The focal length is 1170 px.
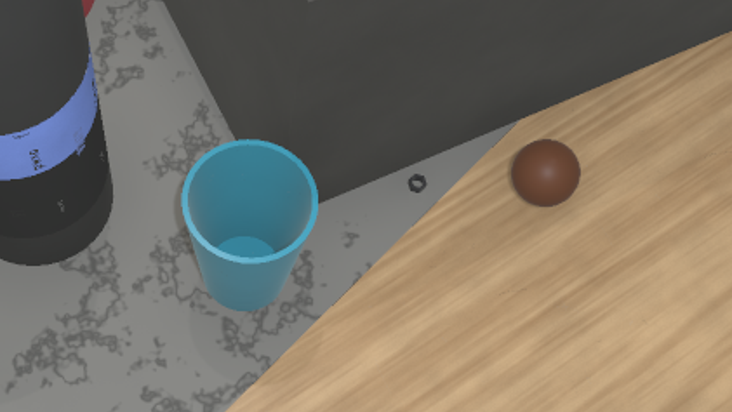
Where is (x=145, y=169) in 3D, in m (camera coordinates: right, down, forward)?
(-0.131, -0.022, 0.687)

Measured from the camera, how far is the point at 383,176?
704 mm

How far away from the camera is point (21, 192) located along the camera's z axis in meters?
0.567

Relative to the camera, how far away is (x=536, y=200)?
0.688m

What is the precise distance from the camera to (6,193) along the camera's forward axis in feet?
1.857

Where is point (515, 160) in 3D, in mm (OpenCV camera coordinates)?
(87, -26, 692)

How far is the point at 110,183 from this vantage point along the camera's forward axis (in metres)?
0.657

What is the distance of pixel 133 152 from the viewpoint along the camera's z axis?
690mm

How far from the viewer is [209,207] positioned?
2.048 ft

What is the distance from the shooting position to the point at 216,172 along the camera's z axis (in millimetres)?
603

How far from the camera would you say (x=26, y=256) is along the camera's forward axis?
639 mm
